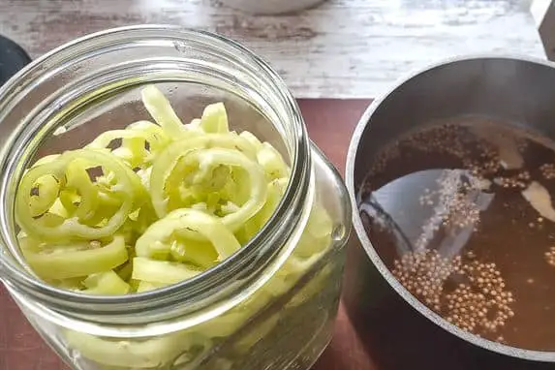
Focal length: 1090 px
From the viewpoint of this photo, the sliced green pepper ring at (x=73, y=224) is 0.38 m away.
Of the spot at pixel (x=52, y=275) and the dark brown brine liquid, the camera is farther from the dark brown brine liquid.
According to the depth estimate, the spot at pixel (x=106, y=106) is 0.44 m from the camera.
